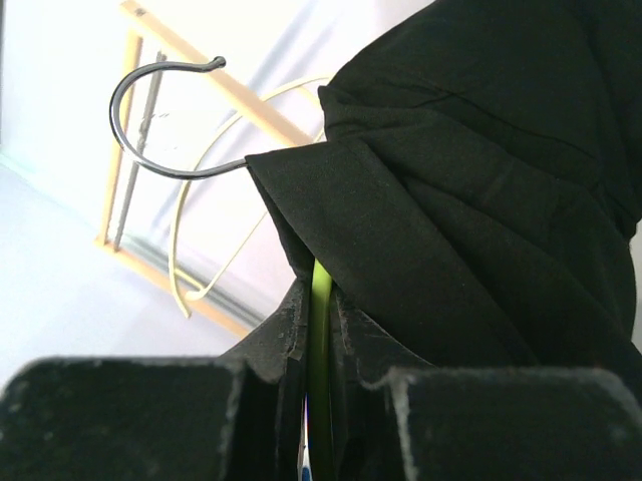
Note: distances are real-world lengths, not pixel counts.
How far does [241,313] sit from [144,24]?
2.696 feet

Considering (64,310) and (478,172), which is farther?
(64,310)

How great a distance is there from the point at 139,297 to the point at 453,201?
966mm

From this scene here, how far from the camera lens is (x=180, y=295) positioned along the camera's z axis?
0.587 meters

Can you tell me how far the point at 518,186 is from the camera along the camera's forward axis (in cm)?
16.5

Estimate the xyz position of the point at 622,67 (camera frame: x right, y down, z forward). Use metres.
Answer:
(0.164, -0.095, 0.213)

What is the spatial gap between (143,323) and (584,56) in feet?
3.166

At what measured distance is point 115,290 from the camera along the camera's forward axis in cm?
93.3

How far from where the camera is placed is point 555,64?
20.0cm

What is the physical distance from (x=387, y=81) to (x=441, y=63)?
0.103ft

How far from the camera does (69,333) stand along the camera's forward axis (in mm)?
828

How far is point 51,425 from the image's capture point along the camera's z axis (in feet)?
0.102

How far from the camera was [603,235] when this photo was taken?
0.603 ft

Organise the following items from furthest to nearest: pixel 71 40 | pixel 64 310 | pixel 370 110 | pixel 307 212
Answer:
pixel 64 310 → pixel 71 40 → pixel 370 110 → pixel 307 212

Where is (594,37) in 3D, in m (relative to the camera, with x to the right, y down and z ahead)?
(0.150, -0.112, 0.215)

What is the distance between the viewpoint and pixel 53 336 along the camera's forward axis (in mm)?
808

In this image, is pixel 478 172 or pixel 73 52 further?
pixel 73 52
